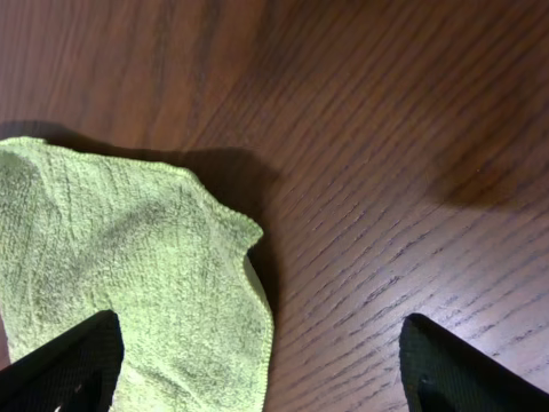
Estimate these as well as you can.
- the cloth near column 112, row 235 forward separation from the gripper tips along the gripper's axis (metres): 0.10
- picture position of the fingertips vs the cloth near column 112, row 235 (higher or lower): lower
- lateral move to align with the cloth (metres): left by 0.08
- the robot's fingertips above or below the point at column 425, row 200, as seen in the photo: below
